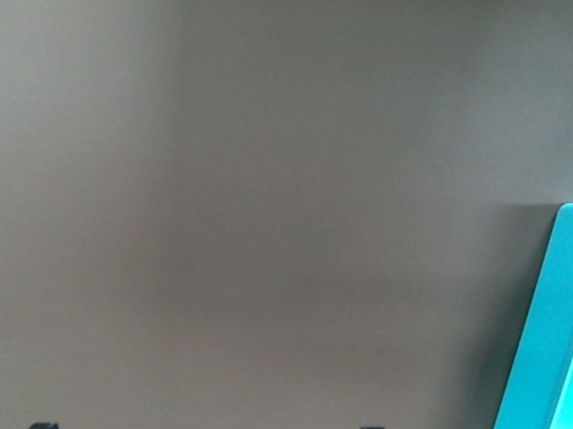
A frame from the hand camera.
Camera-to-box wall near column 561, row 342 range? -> Approx. 51.8 cm.
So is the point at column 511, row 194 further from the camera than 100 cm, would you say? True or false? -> False.
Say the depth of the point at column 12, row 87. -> Approx. 50.8 cm.
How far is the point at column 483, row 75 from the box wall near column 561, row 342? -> Approx. 28.3 cm.
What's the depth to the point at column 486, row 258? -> Approx. 58.2 cm.
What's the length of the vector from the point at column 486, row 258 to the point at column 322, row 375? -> Approx. 22.5 cm.
